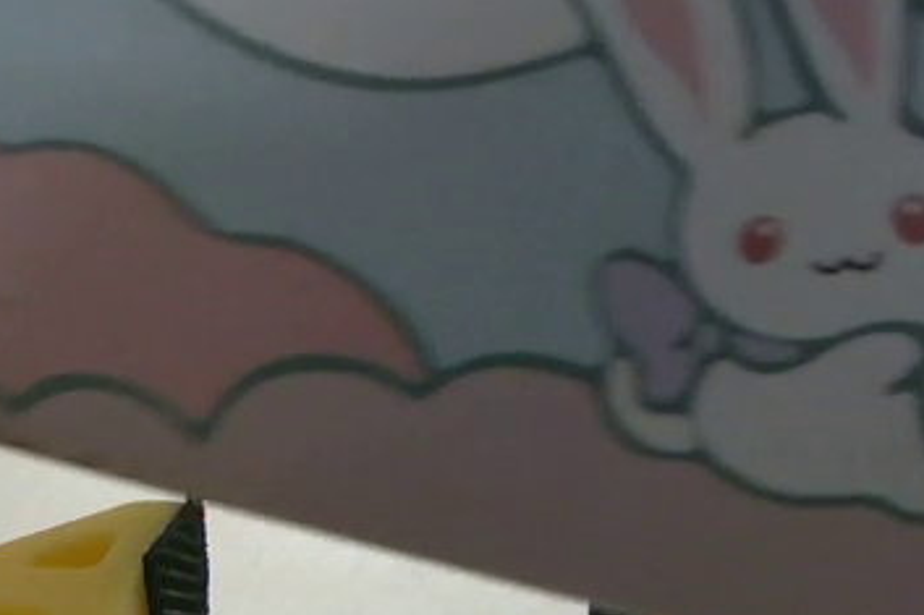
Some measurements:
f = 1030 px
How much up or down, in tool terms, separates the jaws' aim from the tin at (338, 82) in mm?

It's 54 millimetres up.

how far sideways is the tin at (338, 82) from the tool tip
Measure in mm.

3 millimetres left.

